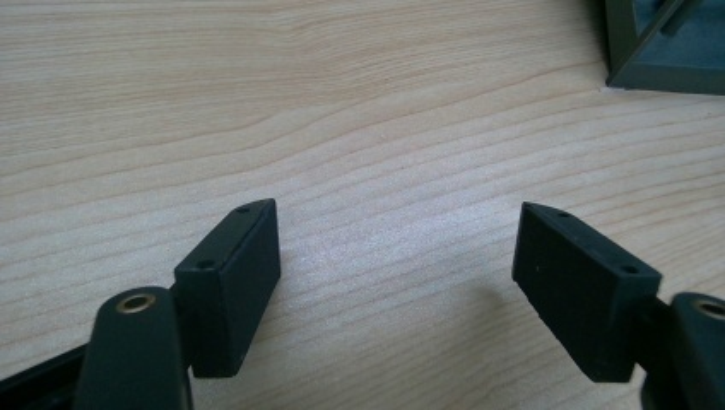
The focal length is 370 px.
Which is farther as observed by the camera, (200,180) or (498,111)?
(498,111)

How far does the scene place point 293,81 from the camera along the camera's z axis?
14.8 cm

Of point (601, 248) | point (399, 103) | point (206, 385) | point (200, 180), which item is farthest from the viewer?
point (399, 103)

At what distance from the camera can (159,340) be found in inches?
2.10

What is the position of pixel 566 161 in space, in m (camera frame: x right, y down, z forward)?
(0.077, -0.017, 0.140)

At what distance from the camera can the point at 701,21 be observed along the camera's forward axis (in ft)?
0.53

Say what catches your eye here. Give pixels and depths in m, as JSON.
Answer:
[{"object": "basket", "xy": [667, 52], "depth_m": 0.155}]

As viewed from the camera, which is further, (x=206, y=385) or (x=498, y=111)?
(x=498, y=111)

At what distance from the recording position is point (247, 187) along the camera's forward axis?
4.80 inches

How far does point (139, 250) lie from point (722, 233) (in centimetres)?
19.3

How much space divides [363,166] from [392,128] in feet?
0.07

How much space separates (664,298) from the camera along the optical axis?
0.12m

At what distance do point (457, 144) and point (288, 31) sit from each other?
9.0cm

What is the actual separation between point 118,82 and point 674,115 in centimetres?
22.7

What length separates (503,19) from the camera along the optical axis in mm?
182

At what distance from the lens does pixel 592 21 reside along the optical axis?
189 millimetres

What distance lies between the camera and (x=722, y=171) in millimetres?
144

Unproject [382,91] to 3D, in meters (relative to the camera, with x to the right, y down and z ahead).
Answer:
(0.008, -0.046, 0.149)
